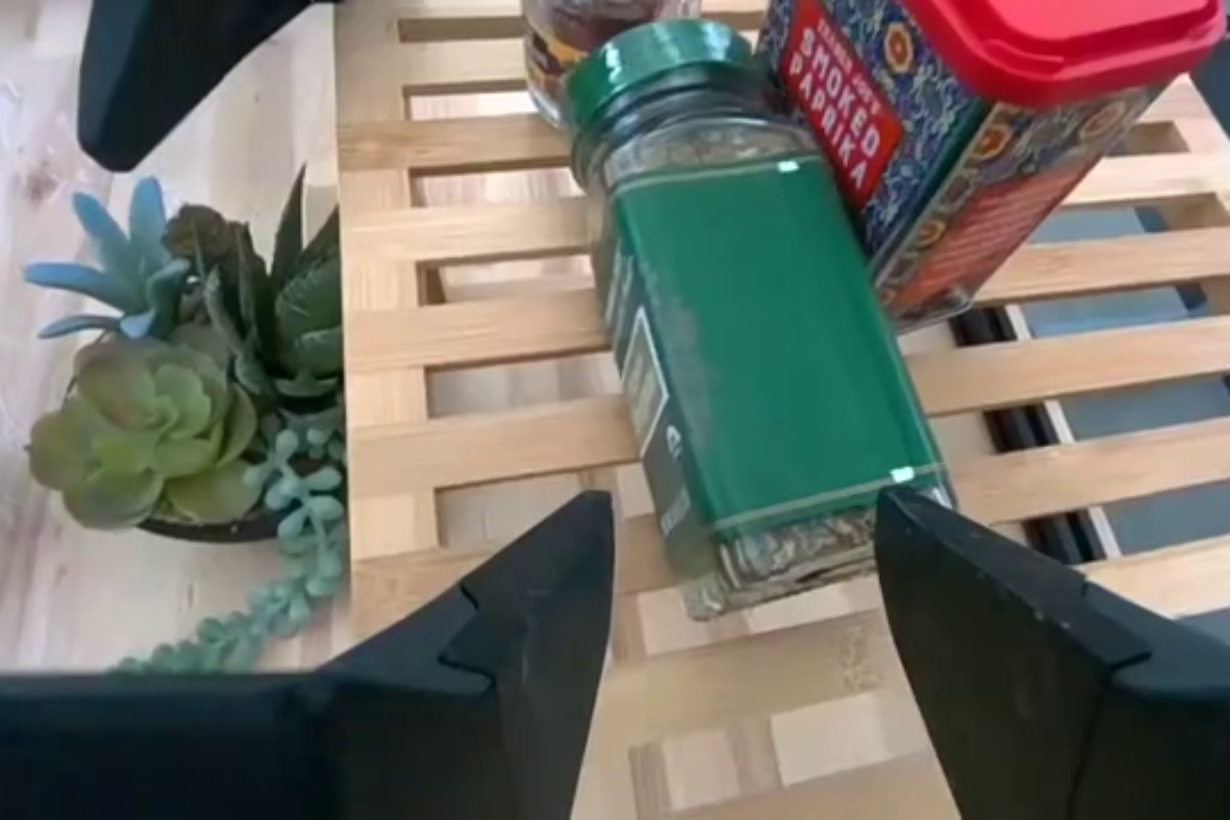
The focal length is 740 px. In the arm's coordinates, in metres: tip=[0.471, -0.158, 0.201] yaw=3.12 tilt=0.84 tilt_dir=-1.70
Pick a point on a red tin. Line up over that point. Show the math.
Red tin: pixel (978, 137)
Going straight down, the gripper lands at: (747, 531)
Gap right in the picture: about 0.030 m
Gap up in the picture: about 0.050 m
Picture right, in the arm's axes = (cos(yaw), sin(yaw)) = (cos(3.12), sin(3.12)) = (-1.000, 0.022)
Picture up, in the arm's axes = (-sin(yaw), cos(yaw)) = (-0.022, -1.000)
Move = gap right * picture right + gap up * picture up = 0.030 * (-1.000, 0.022) + 0.050 * (-0.022, -1.000) = (-0.031, -0.049) m
Goal = tip + move = (0.471, -0.158) + (-0.031, -0.049) = (0.440, -0.207) m
Length of the move = sqrt((-0.031)^2 + (-0.049)^2) = 0.058 m
Lined up before moving (within 0.02 m)? 0.058 >= 0.02, so no
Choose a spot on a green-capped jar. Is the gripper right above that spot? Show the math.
Green-capped jar: pixel (745, 342)
Going straight down, the gripper lands at: (747, 531)
Gap right in the picture: about 0.000 m
Gap up in the picture: about 0.029 m
Picture right, in the arm's axes = (cos(yaw), sin(yaw)) = (cos(3.12), sin(3.12)) = (-1.000, 0.022)
Picture up, in the arm's axes = (-sin(yaw), cos(yaw)) = (-0.022, -1.000)
Move = gap right * picture right + gap up * picture up = 0.000 * (-1.000, 0.022) + 0.029 * (-0.022, -1.000) = (-0.001, -0.029) m
Goal = tip + move = (0.471, -0.158) + (-0.001, -0.029) = (0.470, -0.187) m
Length of the move = sqrt((-0.001)^2 + (-0.029)^2) = 0.029 m
Lined up (within 0.02 m)? 0.029 >= 0.02, so no
